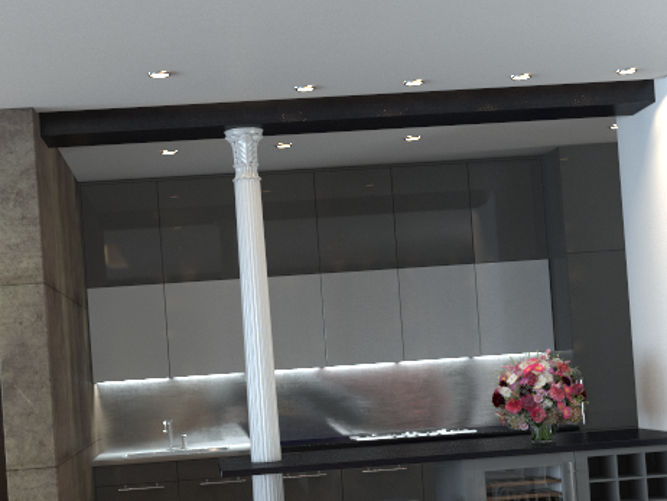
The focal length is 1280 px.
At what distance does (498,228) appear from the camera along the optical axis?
10012 mm

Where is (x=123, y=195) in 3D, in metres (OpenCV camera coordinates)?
(-1.60, -0.41, 9.73)

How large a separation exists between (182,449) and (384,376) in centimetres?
171

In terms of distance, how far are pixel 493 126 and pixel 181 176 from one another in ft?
8.26

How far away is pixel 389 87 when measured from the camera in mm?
7250

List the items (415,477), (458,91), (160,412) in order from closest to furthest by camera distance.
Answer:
(458,91)
(415,477)
(160,412)

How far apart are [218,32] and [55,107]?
1.63 metres

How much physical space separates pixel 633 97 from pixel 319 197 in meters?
2.90

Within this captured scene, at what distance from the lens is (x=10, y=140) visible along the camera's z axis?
23.0 feet

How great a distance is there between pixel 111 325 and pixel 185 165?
136cm

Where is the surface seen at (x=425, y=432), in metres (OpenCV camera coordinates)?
(0.70, 1.39, 9.70)

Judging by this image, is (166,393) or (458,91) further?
(166,393)

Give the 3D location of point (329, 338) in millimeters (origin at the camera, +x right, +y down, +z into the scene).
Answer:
(-29, 676, 9789)

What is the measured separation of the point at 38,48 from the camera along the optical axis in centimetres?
585

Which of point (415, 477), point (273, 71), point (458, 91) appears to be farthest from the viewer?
point (415, 477)

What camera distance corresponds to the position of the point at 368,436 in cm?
987

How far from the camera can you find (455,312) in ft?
32.5

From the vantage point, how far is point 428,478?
30.7ft

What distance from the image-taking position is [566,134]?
9280 mm

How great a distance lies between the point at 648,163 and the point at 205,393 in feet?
13.0

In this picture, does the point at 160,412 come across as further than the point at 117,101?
Yes

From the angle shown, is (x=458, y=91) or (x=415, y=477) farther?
(x=415, y=477)

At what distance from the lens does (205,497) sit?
9.16 meters
